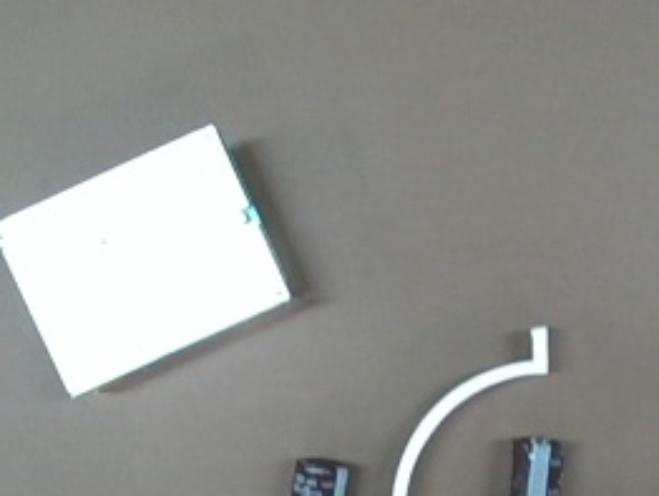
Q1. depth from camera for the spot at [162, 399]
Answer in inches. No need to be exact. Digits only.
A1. 22

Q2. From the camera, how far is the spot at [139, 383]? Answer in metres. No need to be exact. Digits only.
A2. 0.56

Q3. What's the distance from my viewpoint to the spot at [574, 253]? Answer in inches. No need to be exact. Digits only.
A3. 21

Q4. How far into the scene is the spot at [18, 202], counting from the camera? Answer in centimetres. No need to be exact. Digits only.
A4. 58

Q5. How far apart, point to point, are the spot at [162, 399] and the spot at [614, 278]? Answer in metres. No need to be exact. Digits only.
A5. 0.26

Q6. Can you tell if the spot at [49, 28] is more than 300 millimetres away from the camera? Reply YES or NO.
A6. YES.

